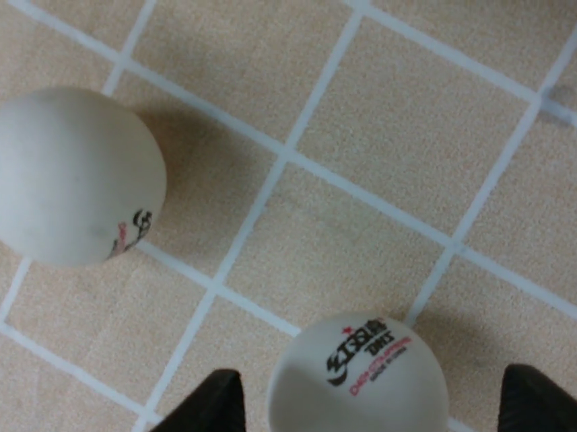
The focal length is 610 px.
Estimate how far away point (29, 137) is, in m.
0.122
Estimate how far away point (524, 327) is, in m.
0.150
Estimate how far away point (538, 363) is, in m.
0.150
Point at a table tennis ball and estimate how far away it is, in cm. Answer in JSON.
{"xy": [68, 165], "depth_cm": 12.2}
